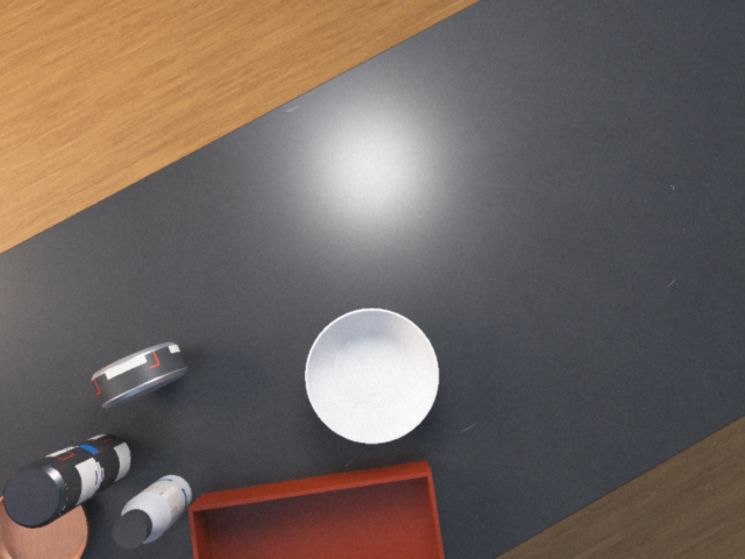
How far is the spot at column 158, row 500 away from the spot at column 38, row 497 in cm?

10 centimeters

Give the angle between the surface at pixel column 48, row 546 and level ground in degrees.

0°

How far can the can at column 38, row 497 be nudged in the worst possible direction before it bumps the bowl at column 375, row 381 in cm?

20 centimeters

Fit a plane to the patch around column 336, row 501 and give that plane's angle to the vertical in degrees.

90°

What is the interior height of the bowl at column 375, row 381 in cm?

5 centimeters

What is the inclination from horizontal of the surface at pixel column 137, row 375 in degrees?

19°

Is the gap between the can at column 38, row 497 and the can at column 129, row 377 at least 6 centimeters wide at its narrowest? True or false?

False

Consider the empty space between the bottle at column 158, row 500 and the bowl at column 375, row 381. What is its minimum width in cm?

16 centimeters

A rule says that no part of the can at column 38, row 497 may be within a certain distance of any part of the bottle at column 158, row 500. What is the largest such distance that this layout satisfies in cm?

3 centimeters

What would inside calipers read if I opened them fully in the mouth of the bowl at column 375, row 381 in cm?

13 centimeters

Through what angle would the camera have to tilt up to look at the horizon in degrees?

85°

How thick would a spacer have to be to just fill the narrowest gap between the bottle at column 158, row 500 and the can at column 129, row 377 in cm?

9 centimeters

